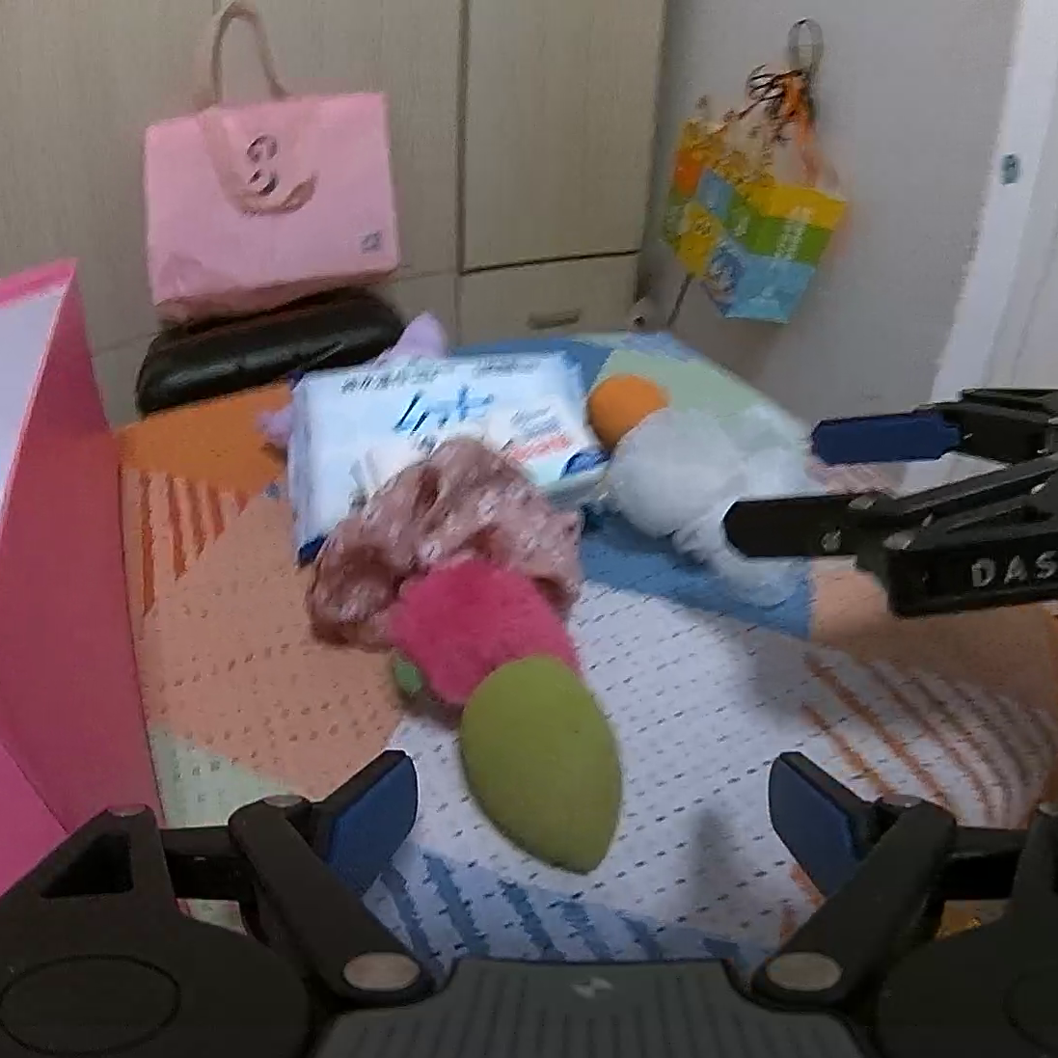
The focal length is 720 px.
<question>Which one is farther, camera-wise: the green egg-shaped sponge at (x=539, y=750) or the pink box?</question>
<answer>the green egg-shaped sponge</answer>
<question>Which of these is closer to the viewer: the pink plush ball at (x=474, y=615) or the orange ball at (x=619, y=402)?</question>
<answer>the pink plush ball</answer>
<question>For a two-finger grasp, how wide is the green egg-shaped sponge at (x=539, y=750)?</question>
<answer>approx. 0.039 m</answer>
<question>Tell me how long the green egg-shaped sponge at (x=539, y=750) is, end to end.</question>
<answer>approx. 0.056 m</answer>
